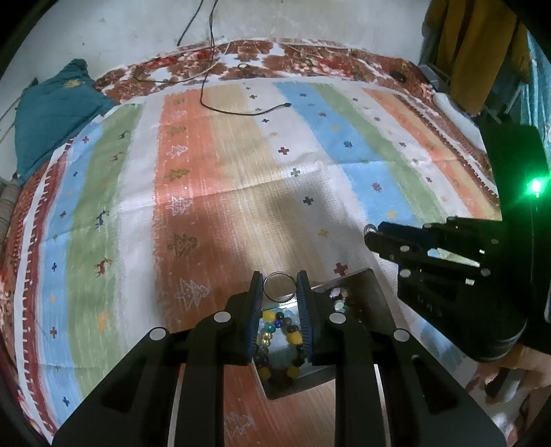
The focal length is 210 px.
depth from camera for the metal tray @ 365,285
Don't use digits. Twenty-one centimetres.
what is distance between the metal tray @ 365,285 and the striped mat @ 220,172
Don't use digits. Twenty-seven centimetres.
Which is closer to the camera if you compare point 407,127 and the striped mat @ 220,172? The striped mat @ 220,172.
